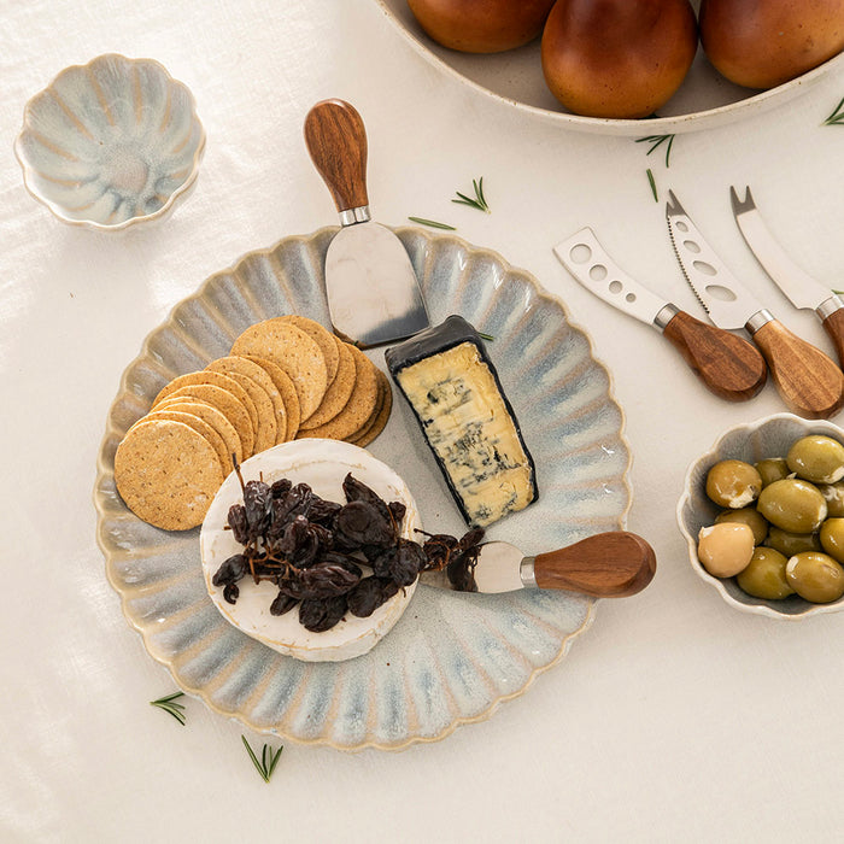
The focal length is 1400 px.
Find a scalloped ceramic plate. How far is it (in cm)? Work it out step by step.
Pixel: (438, 622)
Opposite edges: (206, 702), (564, 311)
Size in the image = √((564 − 206)² + (702 − 311)²) = 530 px
Physical size ≈ 26.0 cm
Depth = focal length × physical size ÷ size in the image = 1400 × 26.0 ÷ 530 = 68.7 cm
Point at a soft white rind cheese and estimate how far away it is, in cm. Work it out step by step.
Pixel: (259, 596)
Opposite edges: (293, 656), (315, 439)
Size in the image = √((315 − 293)² + (656 − 439)²) = 218 px
Physical size ≈ 10.4 cm
Depth = focal length × physical size ÷ size in the image = 1400 × 10.4 ÷ 218 = 66.8 cm
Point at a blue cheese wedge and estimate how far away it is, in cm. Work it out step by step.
Pixel: (466, 420)
Opposite edges: (425, 330), (507, 514)
Size in the image = √((507 − 425)² + (514 − 330)²) = 201 px
Physical size ≈ 9.8 cm
Depth = focal length × physical size ÷ size in the image = 1400 × 9.8 ÷ 201 = 68.3 cm
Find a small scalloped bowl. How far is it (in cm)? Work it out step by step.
Pixel: (111, 142)
Opposite edges: (24, 174), (195, 113)
Size in the image = √((195 − 24)² + (174 − 113)²) = 182 px
Physical size ≈ 9.8 cm
Depth = focal length × physical size ÷ size in the image = 1400 × 9.8 ÷ 182 = 75.4 cm
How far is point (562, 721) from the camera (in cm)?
67.5
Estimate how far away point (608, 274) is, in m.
0.721
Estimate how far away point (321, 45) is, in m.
0.763
